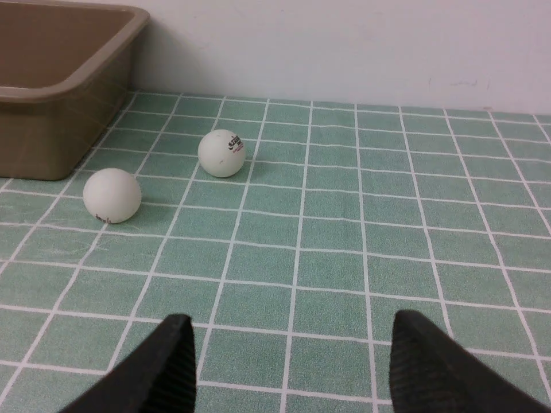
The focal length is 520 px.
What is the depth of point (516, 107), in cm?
56.7
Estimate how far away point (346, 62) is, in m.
0.551
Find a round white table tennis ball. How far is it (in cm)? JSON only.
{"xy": [112, 191], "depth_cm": 36.3}
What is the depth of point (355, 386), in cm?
27.9
